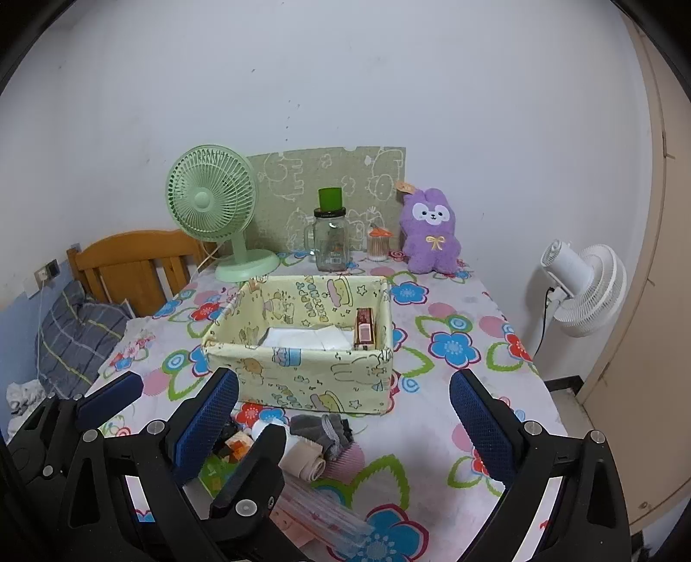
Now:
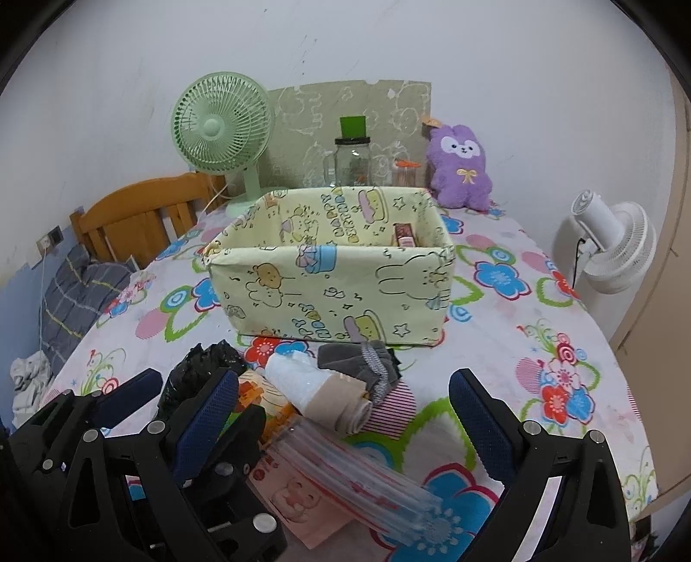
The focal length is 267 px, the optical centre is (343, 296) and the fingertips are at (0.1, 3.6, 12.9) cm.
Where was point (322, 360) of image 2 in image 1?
[293, 428]
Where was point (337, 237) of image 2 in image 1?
[310, 317]
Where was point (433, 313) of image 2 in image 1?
[378, 393]
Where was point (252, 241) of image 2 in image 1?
[239, 325]
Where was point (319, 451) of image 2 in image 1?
[290, 492]
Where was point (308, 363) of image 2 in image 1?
[283, 429]
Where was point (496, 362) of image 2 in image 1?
[435, 428]
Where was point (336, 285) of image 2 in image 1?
[302, 374]
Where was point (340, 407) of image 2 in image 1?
[302, 464]
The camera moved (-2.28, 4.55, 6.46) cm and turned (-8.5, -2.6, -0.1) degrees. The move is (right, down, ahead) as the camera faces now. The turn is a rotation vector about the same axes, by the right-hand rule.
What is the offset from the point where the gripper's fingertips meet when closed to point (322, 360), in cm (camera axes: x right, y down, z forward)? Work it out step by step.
Same point in image 1: (293, 428)
Lens distortion: too large to triangulate
Depth: about 18.8 cm
Right of the camera = (x - centre x) * depth / focal length = (322 - 343) * 18.8 / 267 = -1.5 cm
Down from the camera = (y - centre y) * depth / focal length = (360 - 296) * 18.8 / 267 = 4.5 cm
From the fingertips = (right, down, depth) - fingertips = (-1.5, 4.5, 18.8) - (0.1, 3.6, 12.9) = (-1.6, 0.9, 5.9) cm
Between the fingers? no
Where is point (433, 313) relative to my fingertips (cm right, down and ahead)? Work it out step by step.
Same point in image 1: (378, 393)
Lens distortion: small
With the camera's turn undone = (378, 393) rotated by (8.5, 2.6, 0.1) degrees = (389, 351)
Parallax in x = 389 - 433 = -44 px
Pixels from centre = 389 - 343 = 46 px
Depth = (focal length * move right - pixels from centre * move ahead) / parallax = (267 * (-2.28) - 46 * 6.46) / (-44) = (-608.76 - 297.16) / (-44) = -905.92 / (-44) = 20.6 cm
Right of the camera: about 7.3 cm
Down from the camera: about 1.3 cm
From the fingertips = (right, down, depth) - fingertips = (7.3, 1.3, 20.6) - (0.1, 3.6, 12.9) = (7.2, -2.3, 7.7) cm
Between the fingers? no
